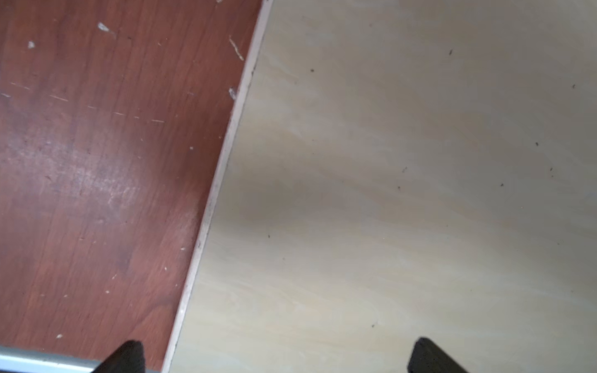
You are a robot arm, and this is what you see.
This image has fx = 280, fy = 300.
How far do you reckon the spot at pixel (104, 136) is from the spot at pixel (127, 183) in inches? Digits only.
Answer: 0.9
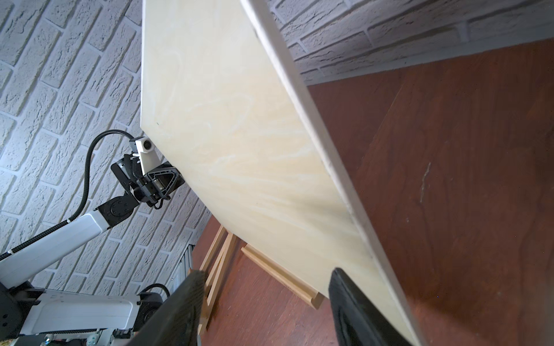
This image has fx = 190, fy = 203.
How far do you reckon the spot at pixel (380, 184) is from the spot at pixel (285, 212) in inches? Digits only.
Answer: 8.1
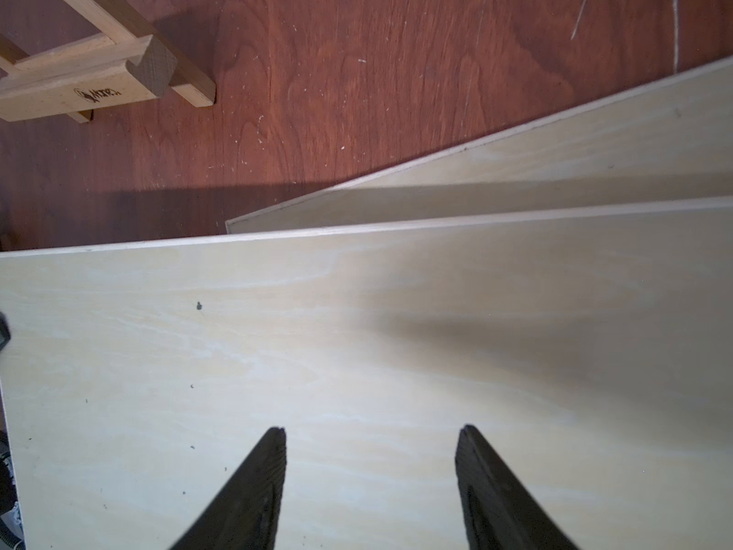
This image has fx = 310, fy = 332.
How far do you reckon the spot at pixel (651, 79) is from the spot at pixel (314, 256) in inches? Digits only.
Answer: 5.9
